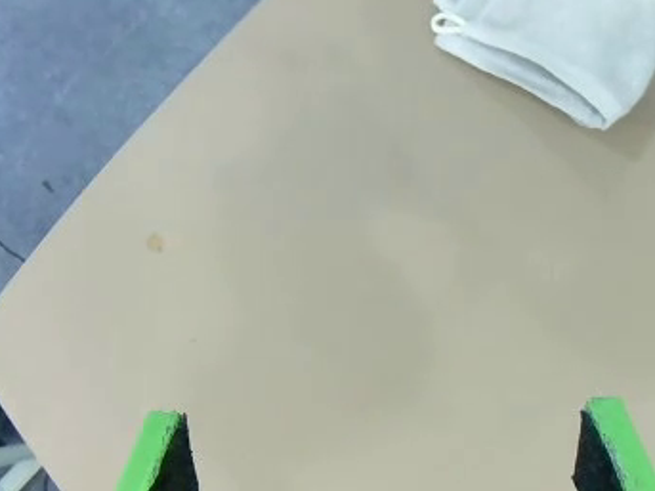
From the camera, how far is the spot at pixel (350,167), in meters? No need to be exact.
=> 0.62 meters
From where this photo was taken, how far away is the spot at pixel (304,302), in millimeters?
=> 617 millimeters
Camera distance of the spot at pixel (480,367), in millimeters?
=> 570 millimeters
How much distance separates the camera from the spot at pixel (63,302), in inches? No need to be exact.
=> 27 inches
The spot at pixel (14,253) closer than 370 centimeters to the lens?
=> yes
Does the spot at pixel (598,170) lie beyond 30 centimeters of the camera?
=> yes
